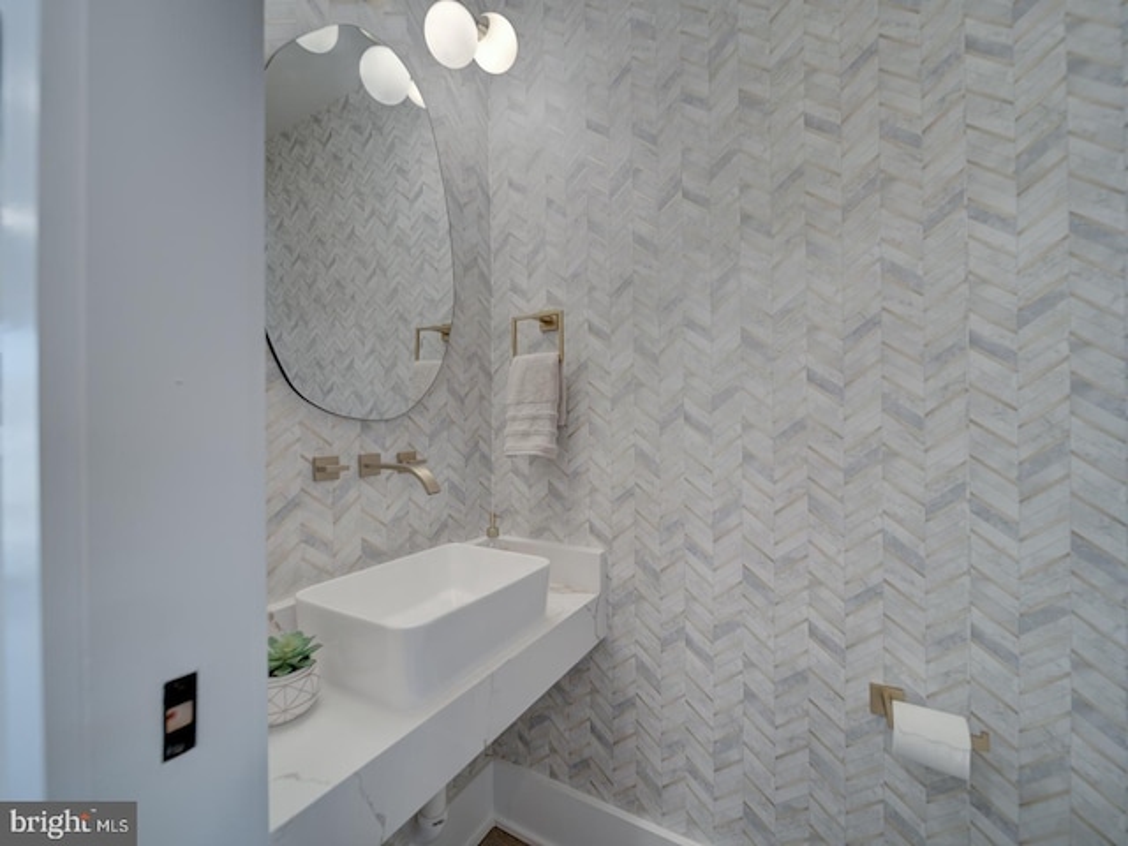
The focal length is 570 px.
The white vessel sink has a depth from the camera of 82.8cm.
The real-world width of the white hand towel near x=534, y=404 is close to 11.7cm.
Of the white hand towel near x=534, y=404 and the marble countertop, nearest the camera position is the marble countertop.
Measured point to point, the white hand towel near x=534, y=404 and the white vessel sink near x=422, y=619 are 46.9cm apart.
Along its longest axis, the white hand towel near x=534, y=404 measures 20.2cm.
